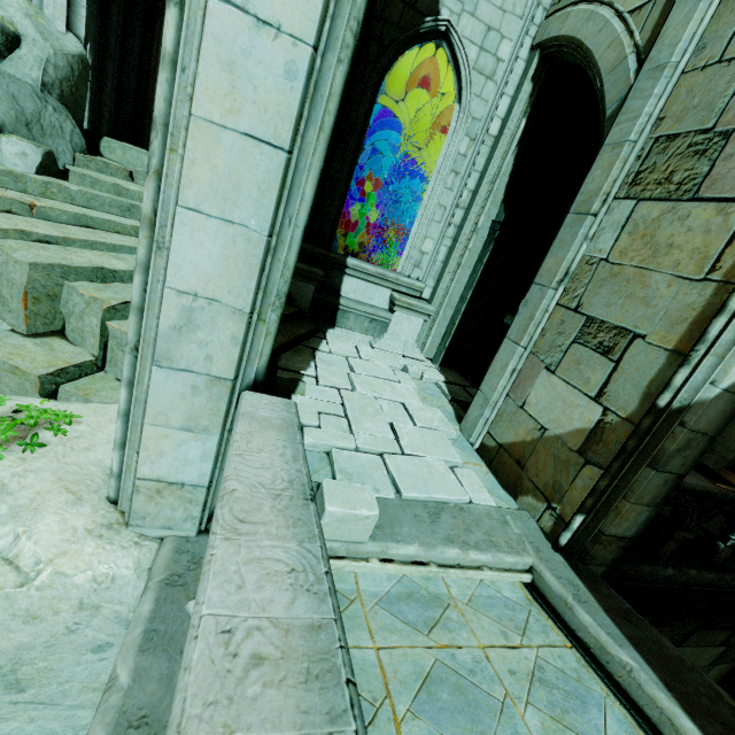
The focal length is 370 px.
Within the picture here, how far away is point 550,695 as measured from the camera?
267 centimetres

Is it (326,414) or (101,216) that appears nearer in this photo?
(326,414)

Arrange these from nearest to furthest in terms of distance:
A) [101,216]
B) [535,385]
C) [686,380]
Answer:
[686,380] < [535,385] < [101,216]

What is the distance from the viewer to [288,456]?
1776 millimetres

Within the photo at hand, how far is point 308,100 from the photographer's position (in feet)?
5.83

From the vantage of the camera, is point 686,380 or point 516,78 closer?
point 686,380

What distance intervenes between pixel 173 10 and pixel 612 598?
5.31 metres

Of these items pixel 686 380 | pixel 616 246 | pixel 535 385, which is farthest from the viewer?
pixel 535 385

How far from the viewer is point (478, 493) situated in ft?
14.6

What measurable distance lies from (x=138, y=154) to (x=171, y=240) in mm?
6797

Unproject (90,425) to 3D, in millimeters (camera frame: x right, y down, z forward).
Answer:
(-2419, 506, 3205)

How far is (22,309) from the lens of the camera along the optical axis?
13.1ft

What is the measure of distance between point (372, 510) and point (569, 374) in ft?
9.64

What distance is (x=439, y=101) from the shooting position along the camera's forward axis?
480 inches

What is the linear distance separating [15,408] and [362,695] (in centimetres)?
365

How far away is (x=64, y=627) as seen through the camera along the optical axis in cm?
222

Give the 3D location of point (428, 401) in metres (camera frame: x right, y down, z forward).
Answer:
(1.12, 0.62, 6.72)

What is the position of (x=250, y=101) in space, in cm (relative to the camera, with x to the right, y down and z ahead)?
(-53, -122, 168)

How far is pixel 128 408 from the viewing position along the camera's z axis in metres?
2.36

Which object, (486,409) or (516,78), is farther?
(516,78)

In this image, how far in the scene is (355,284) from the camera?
26.7 ft

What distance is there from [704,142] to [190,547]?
18.9ft

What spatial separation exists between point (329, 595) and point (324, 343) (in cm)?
648
